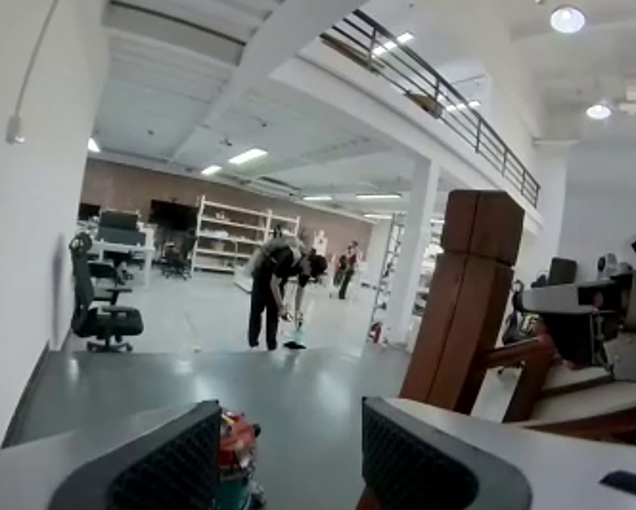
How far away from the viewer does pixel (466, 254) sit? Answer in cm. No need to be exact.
66 centimetres
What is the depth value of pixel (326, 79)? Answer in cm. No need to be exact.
259 centimetres
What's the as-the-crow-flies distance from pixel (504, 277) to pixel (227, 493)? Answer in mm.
1114 millimetres
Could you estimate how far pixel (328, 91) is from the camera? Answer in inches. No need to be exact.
104 inches
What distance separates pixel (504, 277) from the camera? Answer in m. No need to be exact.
0.63 metres
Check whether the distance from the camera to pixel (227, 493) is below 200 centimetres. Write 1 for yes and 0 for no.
1
